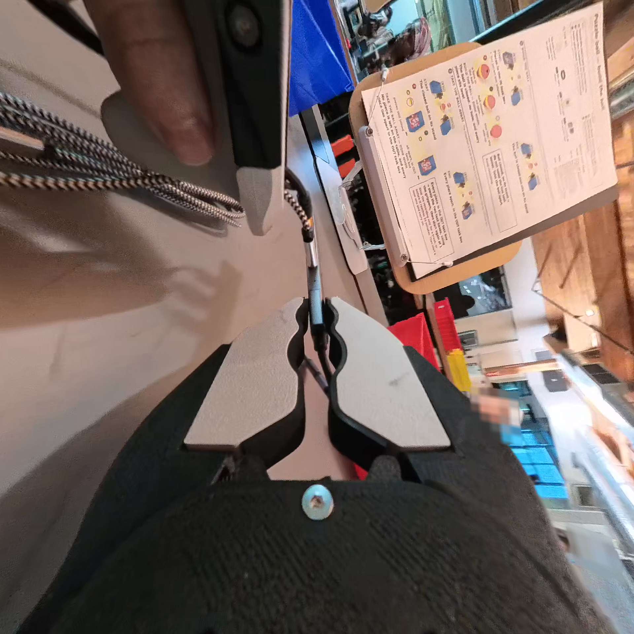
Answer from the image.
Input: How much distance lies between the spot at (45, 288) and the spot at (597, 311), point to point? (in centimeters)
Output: approx. 656.5 cm
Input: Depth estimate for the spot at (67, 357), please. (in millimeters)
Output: approx. 109 mm
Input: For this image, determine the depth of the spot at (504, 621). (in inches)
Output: approx. 1.5 in
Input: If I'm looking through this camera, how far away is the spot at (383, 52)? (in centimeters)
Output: approx. 198.5 cm
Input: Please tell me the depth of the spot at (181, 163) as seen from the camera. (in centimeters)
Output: approx. 9.8 cm
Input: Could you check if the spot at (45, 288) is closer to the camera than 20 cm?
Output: yes
